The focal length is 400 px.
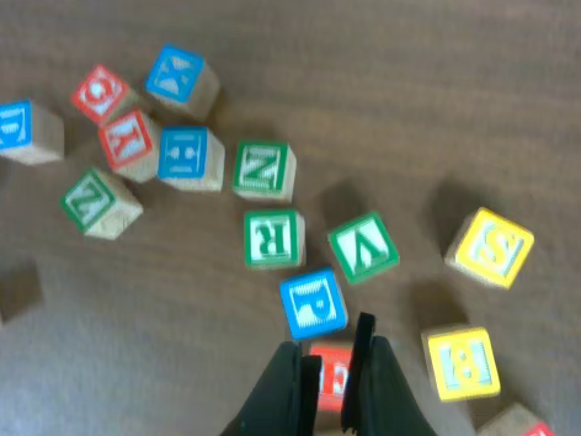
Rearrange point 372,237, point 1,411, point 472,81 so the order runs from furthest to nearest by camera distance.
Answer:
point 1,411, point 472,81, point 372,237

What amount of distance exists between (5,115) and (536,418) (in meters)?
0.36

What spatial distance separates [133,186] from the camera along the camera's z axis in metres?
0.28

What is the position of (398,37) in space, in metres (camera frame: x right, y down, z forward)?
(0.072, -0.120, 0.262)

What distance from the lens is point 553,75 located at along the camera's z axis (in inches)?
9.44

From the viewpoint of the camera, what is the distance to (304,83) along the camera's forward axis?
0.27 metres

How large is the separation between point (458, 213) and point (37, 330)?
288mm

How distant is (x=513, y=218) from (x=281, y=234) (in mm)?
139

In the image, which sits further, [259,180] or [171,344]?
[171,344]

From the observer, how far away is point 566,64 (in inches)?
9.43

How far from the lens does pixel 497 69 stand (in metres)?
0.25

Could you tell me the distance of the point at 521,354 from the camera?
0.723 ft

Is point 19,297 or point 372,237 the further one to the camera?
point 19,297

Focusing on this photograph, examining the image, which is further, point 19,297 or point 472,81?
point 19,297

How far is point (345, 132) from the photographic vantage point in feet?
0.85

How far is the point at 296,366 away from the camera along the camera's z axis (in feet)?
0.24

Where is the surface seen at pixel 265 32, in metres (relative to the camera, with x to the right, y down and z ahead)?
(-0.017, -0.130, 0.280)

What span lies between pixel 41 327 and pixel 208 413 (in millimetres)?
131

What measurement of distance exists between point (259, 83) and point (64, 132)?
0.485 ft

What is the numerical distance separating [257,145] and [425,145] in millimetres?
105

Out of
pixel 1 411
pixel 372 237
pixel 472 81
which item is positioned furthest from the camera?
pixel 1 411

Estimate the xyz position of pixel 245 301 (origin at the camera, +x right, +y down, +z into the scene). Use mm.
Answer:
(-28, 52, 253)

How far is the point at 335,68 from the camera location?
0.874 ft
